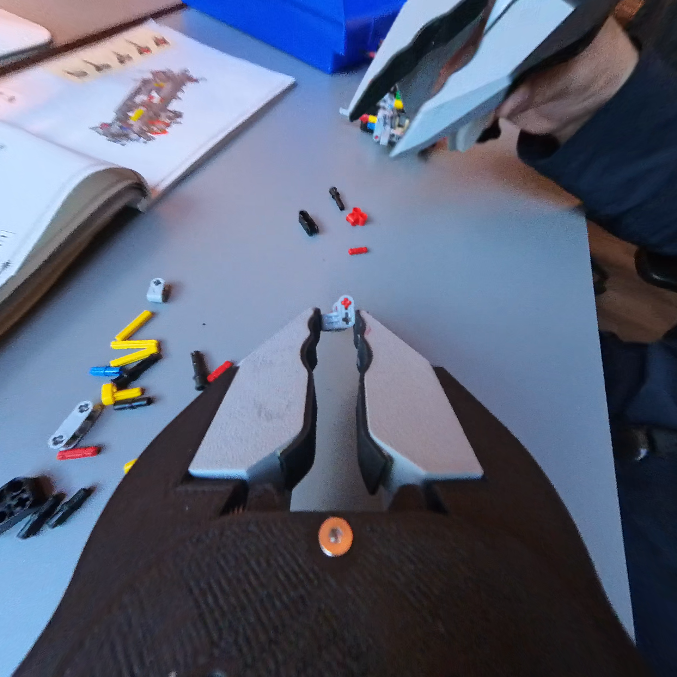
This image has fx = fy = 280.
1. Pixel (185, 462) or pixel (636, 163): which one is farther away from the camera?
For pixel (185, 462) versus pixel (636, 163), the deeper object is pixel (636, 163).
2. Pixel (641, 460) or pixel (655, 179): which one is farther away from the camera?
For pixel (641, 460) versus pixel (655, 179), the deeper object is pixel (655, 179).
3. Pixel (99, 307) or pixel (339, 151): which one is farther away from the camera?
For pixel (99, 307) versus pixel (339, 151), the deeper object is pixel (339, 151).
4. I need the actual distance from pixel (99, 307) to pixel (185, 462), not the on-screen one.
The vector from pixel (99, 307) to pixel (185, 462) has a length of 165 millimeters.
